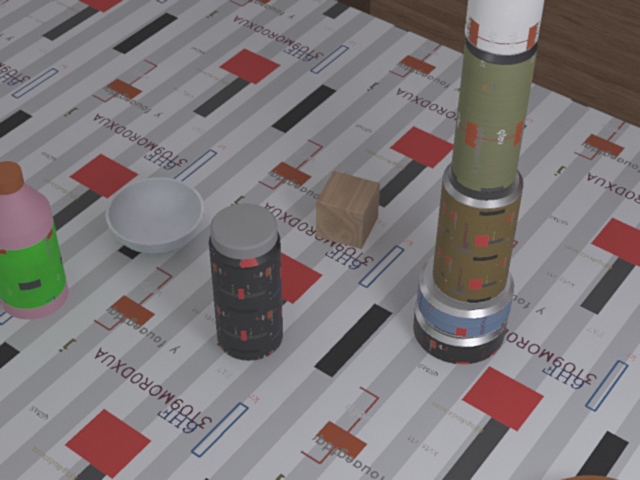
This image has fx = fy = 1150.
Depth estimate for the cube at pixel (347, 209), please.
1.121 m.
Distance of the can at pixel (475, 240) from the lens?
Roughly 0.947 m.
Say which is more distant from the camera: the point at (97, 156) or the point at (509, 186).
Probably the point at (97, 156).
